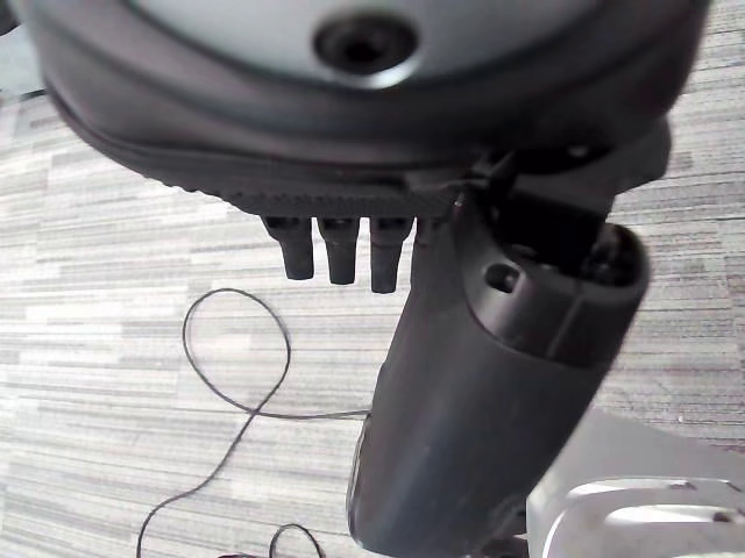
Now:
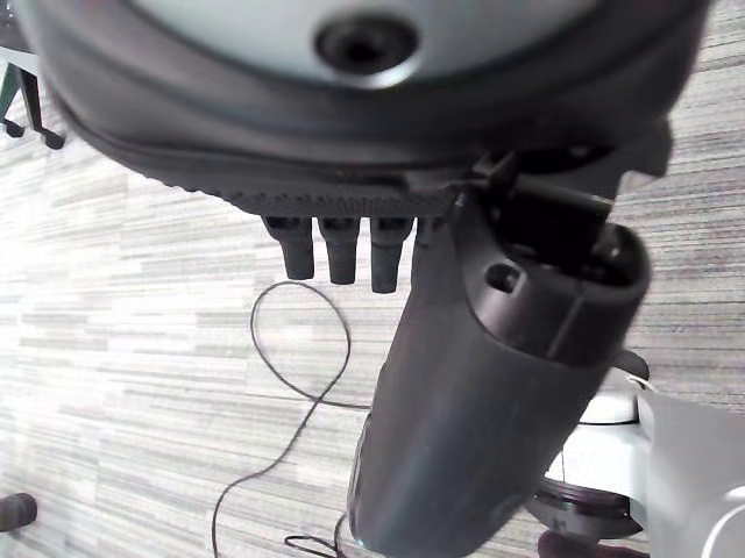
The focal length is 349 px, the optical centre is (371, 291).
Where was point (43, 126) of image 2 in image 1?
hidden
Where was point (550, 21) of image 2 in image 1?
on the gripper
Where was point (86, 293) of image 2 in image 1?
hidden
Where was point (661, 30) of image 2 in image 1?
on the gripper
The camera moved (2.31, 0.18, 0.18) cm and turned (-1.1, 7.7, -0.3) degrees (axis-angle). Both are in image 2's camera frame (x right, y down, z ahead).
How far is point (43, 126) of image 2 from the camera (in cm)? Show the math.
Match in image 1: hidden, so can't triangulate
Depth ≈ 52.6 cm
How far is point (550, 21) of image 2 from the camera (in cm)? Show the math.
Match in image 1: it moves with the camera, so can't triangulate
Depth ≈ 4.2 cm
